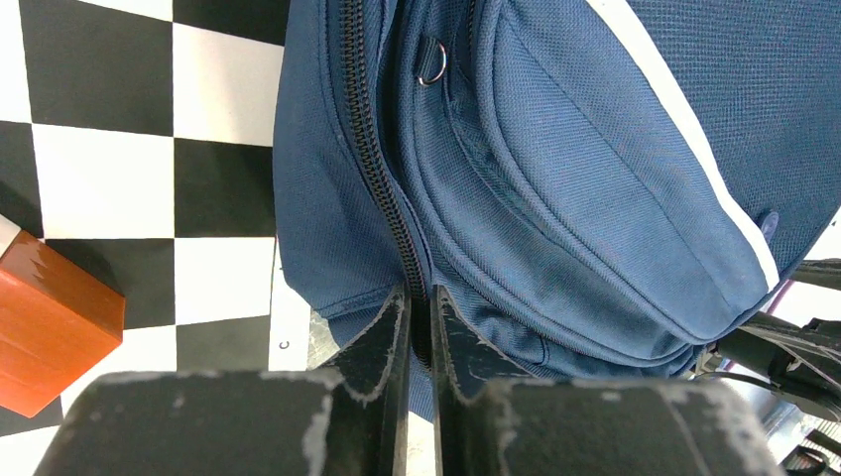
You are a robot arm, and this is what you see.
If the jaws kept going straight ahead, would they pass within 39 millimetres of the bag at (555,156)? Nope.
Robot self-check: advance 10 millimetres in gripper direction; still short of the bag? Yep.
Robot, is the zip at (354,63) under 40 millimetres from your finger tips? Nope.
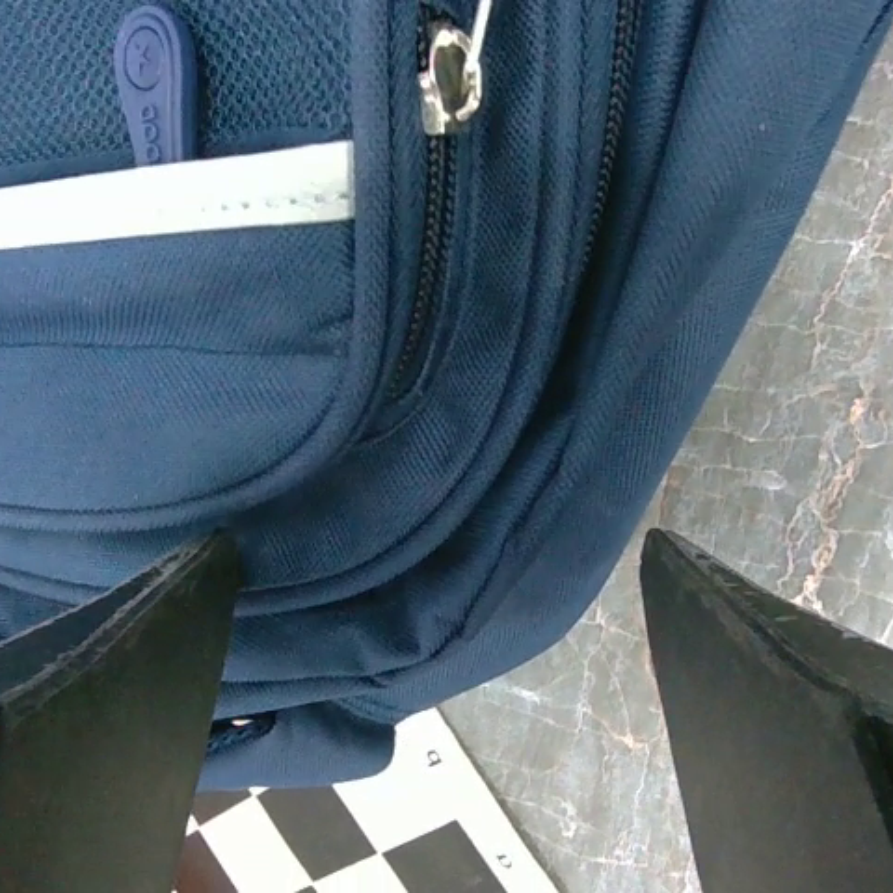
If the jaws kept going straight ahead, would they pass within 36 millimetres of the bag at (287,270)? Nope.
